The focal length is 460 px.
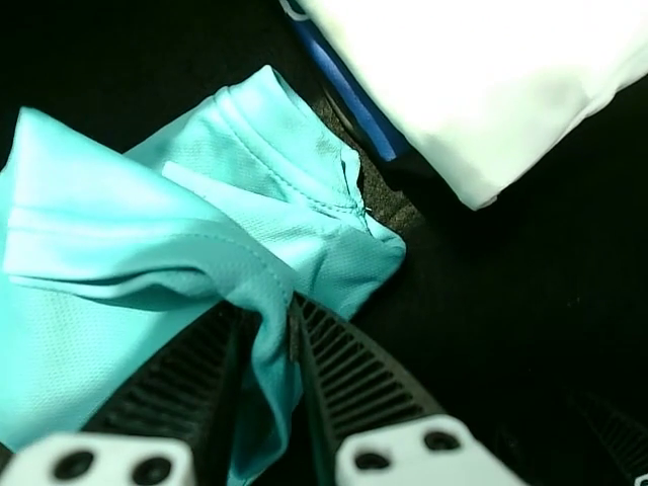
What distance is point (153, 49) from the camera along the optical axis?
204mm

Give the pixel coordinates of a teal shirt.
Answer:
(123, 253)

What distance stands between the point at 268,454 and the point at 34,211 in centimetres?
10.3

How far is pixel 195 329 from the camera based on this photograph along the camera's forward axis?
11.0cm

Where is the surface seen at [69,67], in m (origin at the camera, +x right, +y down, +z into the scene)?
(-0.106, -0.074, 0.201)

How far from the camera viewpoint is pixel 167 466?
0.072 meters

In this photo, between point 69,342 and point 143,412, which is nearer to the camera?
point 143,412

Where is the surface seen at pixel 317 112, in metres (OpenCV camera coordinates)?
(0.002, -0.056, 0.207)

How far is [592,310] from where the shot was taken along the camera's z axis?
8.14 inches

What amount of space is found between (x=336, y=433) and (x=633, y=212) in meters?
0.196

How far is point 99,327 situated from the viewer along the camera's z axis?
0.157 m

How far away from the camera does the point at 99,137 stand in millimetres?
201

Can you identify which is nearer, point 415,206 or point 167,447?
point 167,447

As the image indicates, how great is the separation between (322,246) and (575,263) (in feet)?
0.380

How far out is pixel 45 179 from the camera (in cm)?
13.2

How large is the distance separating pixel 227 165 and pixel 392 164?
73 millimetres

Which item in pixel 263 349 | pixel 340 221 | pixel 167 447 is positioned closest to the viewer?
pixel 167 447

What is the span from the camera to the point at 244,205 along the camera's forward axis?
18.7cm
